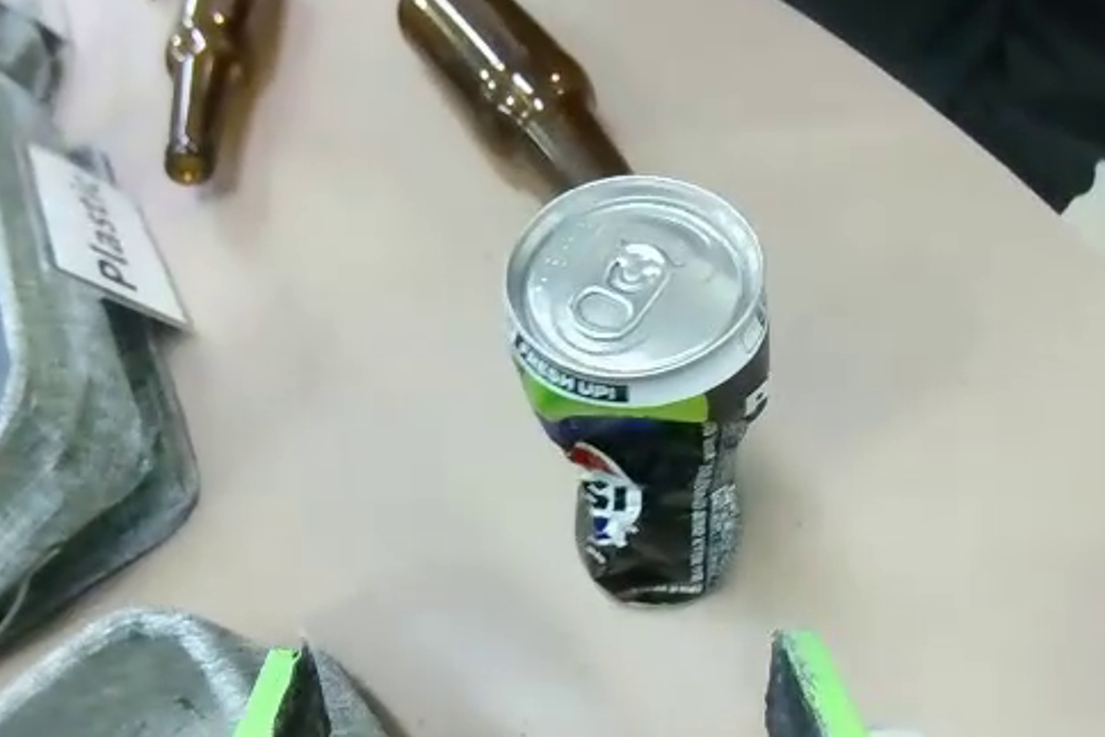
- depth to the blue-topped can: No blue-topped can in view
